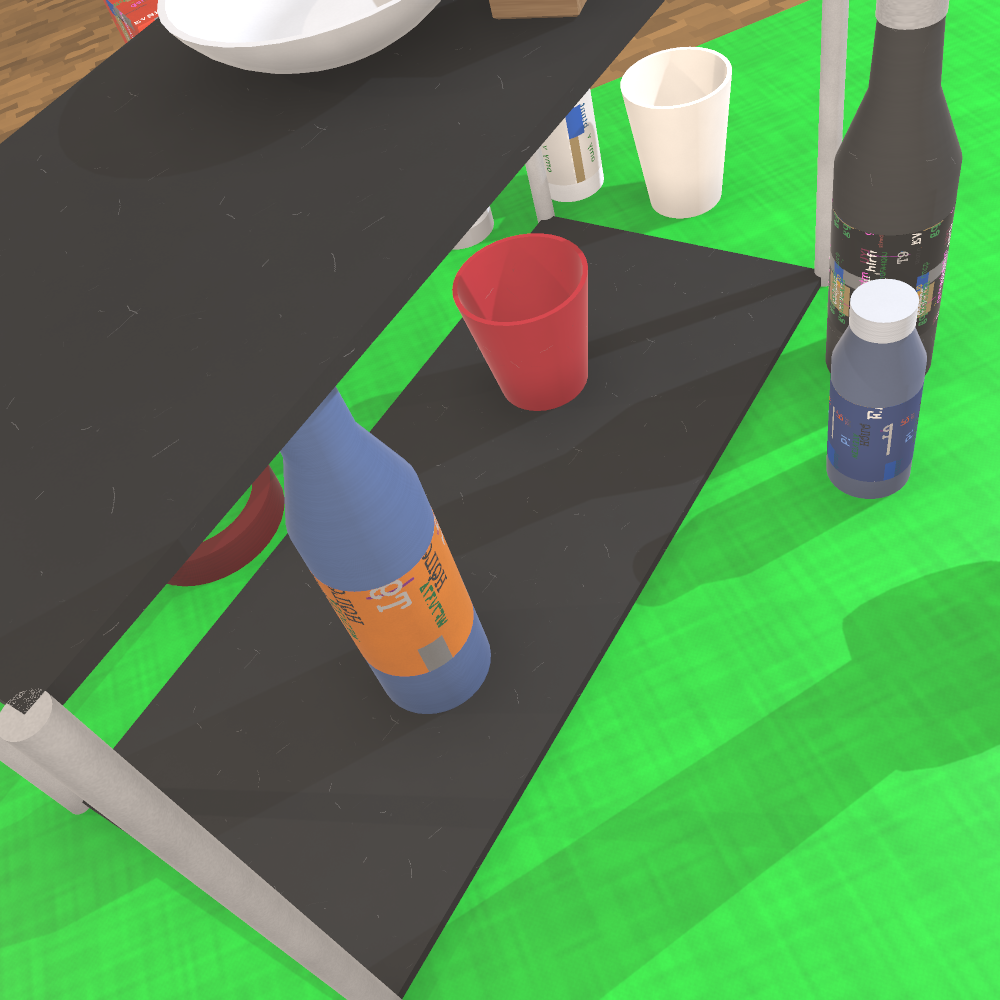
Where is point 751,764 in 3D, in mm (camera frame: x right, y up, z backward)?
(118, -124, -486)

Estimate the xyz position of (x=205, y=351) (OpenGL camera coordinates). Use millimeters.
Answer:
(-84, 43, -298)

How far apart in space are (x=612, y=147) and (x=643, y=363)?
250mm

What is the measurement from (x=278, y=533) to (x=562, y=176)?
34.0 centimetres

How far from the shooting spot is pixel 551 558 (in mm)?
574

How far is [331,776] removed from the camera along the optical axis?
0.520 meters

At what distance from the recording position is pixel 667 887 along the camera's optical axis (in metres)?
0.460

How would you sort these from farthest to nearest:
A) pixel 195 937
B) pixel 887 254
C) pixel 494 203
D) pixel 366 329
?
pixel 494 203 > pixel 887 254 > pixel 195 937 > pixel 366 329

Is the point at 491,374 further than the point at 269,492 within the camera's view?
Yes

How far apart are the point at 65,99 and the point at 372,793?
1.106 feet

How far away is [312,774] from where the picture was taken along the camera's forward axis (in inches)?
20.58

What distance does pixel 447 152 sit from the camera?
335mm

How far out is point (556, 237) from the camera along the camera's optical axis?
2.013 ft

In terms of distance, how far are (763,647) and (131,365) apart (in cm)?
34.4

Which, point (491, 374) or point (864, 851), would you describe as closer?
point (864, 851)

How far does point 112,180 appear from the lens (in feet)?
1.211

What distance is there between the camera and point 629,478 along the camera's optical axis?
1.958 ft

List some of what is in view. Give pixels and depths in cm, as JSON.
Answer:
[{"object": "bottle", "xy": [876, 391], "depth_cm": 49.9}]
